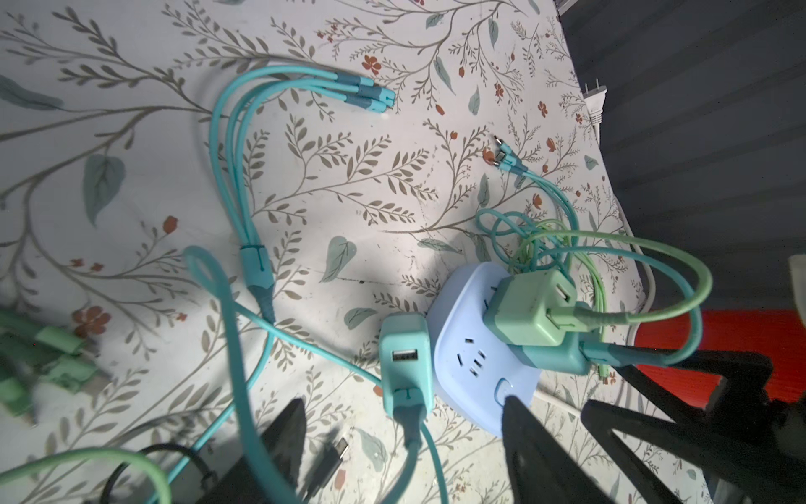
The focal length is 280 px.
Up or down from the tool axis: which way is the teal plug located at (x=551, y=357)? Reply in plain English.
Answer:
In the gripper's frame, the vertical direction toward the teal plug located at (x=551, y=357) is down.
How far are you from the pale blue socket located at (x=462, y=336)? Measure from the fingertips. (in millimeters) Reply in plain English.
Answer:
The gap between the jaw tips and the pale blue socket located at (x=462, y=336) is about 103 mm.
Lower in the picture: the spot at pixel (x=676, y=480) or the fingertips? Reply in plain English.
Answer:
The spot at pixel (x=676, y=480) is lower in the picture.
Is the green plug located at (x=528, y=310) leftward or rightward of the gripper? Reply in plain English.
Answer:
In this image, the green plug located at (x=528, y=310) sits on the gripper's right.
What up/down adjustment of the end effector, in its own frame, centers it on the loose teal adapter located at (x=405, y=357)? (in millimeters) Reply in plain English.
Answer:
The up/down offset of the loose teal adapter located at (x=405, y=357) from the tool axis, in the gripper's frame, is 22 mm down.
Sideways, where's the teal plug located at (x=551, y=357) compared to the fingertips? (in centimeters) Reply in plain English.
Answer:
To be in line with the teal plug located at (x=551, y=357), the fingertips should slide 9.6 cm right.
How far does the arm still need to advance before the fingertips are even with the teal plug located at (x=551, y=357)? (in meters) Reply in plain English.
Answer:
Along where the gripper points, the separation between its tips and the teal plug located at (x=551, y=357) is 0.070 m.
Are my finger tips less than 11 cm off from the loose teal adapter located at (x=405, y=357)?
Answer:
yes
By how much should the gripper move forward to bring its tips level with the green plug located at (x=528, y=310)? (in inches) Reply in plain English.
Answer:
The fingertips would draw level with the green plug located at (x=528, y=310) after a forward move of 2.9 in.
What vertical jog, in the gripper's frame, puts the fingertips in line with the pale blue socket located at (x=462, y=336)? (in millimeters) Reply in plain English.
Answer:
In the tool frame, the vertical correction needed to align with the pale blue socket located at (x=462, y=336) is 45 mm down.
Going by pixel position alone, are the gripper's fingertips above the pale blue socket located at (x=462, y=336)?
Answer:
No.
